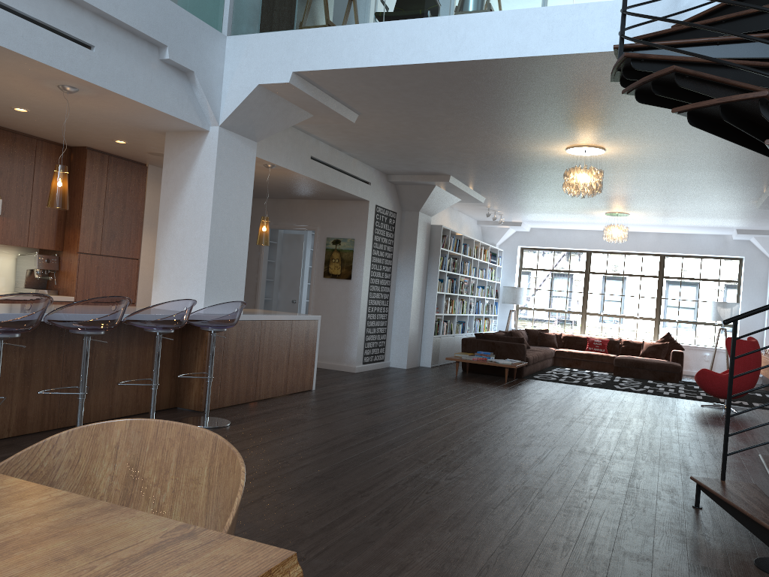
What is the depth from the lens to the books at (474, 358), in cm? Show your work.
Edges: (461, 357), (487, 358)
True size across the line of sight ≈ 41.7 cm
Size in pixels = √((487 − 461)² + (358 − 357)²) = 26 px
Focal length ≈ 670 px
Depth = focal length × true size / size in pixels = 670 × 41.7 / 26 = 1074.6 cm
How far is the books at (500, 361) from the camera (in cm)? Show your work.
Edges: (487, 361), (513, 361)
True size across the line of sight ≈ 39.3 cm
Size in pixels = 513 − 487 = 26 px
Depth = focal length × true size / size in pixels = 670 × 39.3 / 26 = 1012.7 cm
